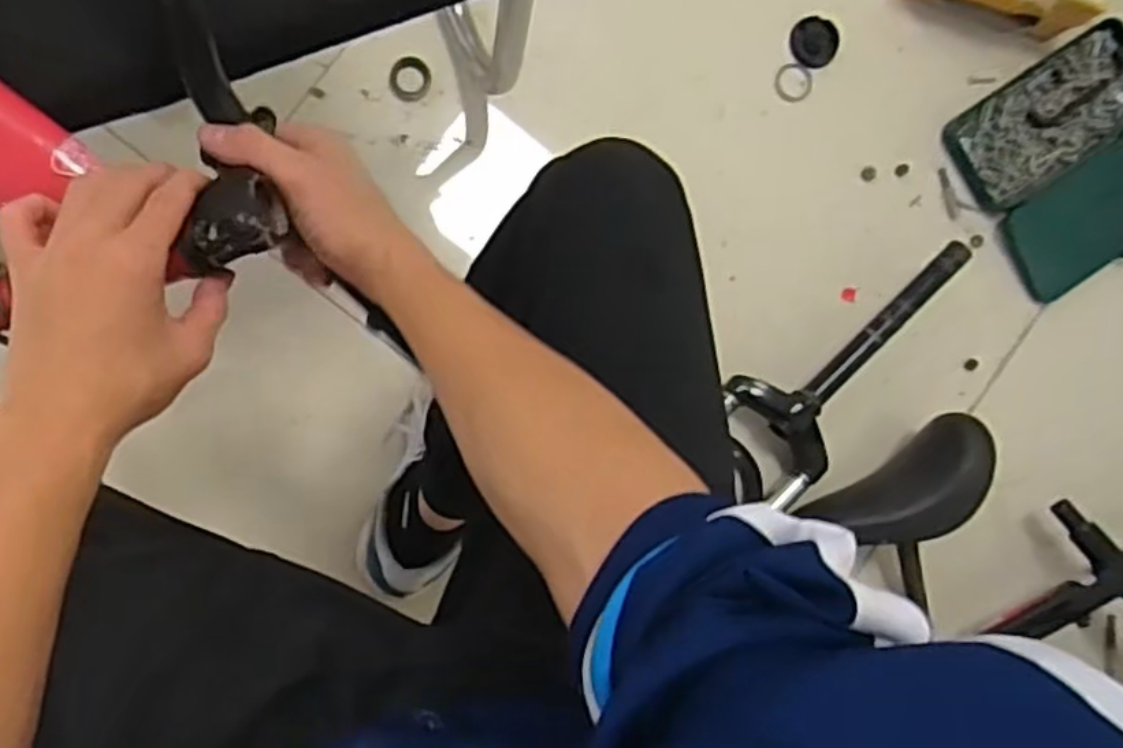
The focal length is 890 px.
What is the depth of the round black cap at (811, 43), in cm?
97.3
